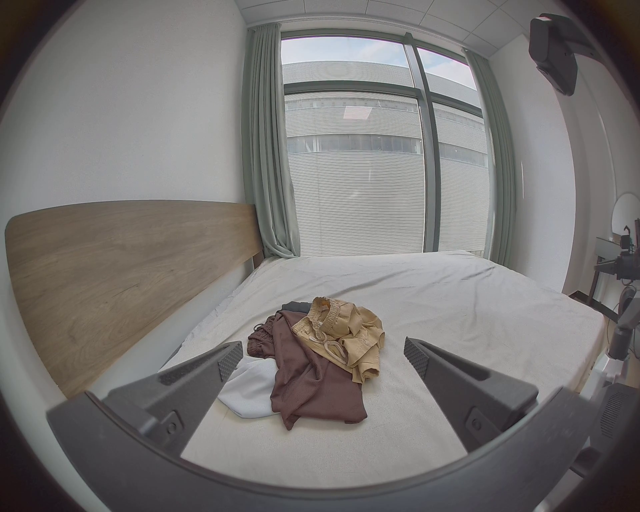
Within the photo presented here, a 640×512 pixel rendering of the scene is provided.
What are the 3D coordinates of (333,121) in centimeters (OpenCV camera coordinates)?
(12.8, -124.3, 134.8)

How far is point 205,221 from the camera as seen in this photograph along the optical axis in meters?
0.722

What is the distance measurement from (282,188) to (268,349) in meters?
1.199

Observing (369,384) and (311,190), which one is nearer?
(369,384)

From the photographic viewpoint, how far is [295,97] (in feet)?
4.204

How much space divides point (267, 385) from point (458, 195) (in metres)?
2.040

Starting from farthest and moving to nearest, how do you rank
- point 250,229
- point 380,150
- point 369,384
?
1. point 380,150
2. point 250,229
3. point 369,384

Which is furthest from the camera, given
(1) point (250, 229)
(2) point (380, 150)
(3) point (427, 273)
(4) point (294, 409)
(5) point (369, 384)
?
(2) point (380, 150)

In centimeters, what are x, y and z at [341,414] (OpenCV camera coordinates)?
(4.4, 31.2, 26.5)

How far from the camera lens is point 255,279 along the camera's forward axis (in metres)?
1.010

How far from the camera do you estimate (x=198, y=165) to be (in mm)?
705

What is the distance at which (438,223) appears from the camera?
4.724 feet

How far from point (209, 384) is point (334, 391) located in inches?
14.41

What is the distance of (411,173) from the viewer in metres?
1.458

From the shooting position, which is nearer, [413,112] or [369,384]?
[369,384]

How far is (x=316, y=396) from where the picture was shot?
30.6cm

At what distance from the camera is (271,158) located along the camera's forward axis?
4.052ft

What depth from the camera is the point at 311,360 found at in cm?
38.7

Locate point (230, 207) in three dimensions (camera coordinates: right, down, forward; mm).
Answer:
(-546, -301, 973)

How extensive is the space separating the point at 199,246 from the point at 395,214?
1.577 meters

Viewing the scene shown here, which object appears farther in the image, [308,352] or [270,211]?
[270,211]

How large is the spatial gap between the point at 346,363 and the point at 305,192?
55.54 inches

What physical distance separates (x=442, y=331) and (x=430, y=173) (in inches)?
59.48
